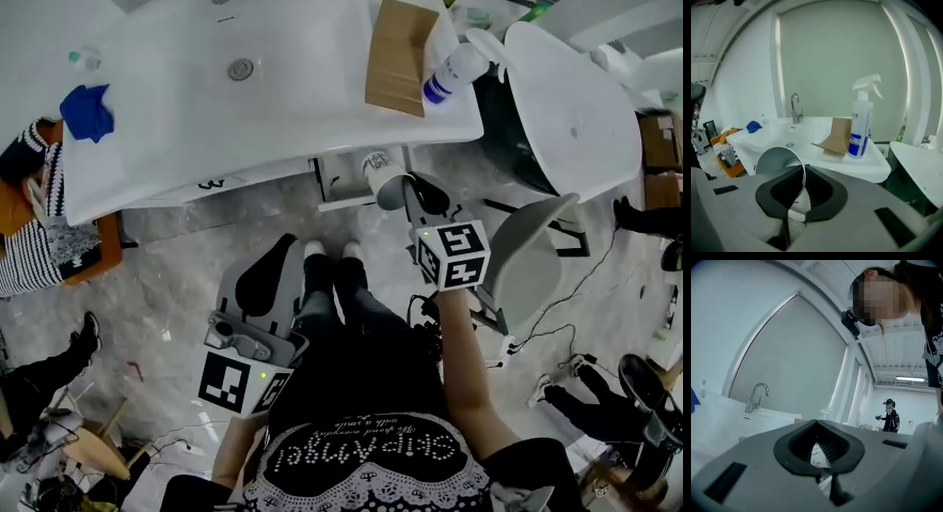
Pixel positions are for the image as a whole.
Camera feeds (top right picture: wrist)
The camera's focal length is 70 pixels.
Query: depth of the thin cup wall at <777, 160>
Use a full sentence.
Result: From the lens, the thin cup wall at <777, 160> is about 0.111m away.
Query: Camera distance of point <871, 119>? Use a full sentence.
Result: Along the camera's viewing axis, point <871, 119> is 0.195m out.
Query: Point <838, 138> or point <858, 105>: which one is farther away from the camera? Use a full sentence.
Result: Of point <838, 138> and point <858, 105>, the camera is farther from point <838, 138>.
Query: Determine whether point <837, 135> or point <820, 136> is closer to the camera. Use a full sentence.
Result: Point <837, 135> and point <820, 136> differ in depth, and the closer of them is point <837, 135>.
